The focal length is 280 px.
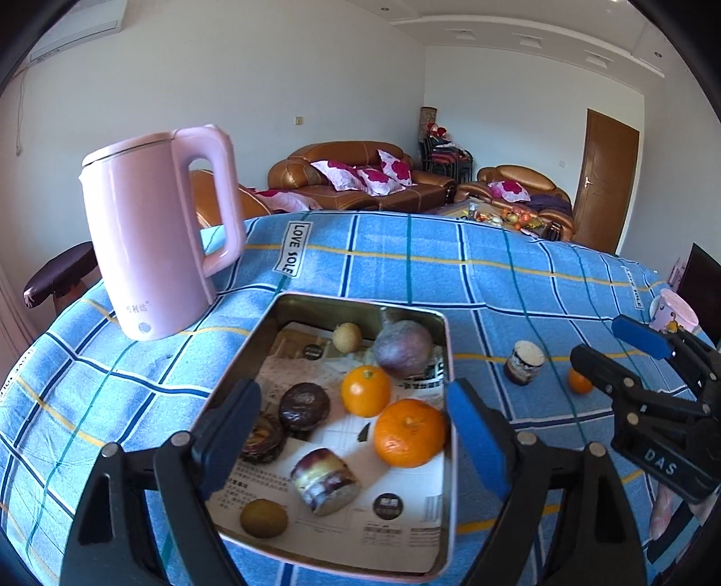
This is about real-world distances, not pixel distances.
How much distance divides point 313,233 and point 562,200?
363.1 cm

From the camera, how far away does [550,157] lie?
2699 millimetres

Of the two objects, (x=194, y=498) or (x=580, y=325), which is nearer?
(x=194, y=498)

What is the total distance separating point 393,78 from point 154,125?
3092 mm

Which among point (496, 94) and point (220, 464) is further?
point (496, 94)

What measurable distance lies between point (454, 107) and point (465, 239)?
4.352 m

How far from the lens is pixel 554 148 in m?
2.594

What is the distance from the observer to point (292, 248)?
0.366 metres

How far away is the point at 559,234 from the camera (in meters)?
2.376

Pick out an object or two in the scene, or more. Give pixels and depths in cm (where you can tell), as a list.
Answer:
- small firm orange tangerine (580,382): 19.1 cm
- paper-lined metal tray (443,496)

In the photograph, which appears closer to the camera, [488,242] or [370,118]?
[488,242]

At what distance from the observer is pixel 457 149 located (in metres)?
3.182

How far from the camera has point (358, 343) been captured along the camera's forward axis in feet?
0.797

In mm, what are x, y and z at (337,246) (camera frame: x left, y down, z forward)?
(21, -84, 366)

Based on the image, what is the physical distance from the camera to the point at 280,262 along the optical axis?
1.172 ft

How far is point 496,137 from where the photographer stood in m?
3.058

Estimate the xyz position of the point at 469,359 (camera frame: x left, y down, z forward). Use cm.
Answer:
(-11.2, 4.9, 24.3)

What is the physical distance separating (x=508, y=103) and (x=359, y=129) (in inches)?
91.28
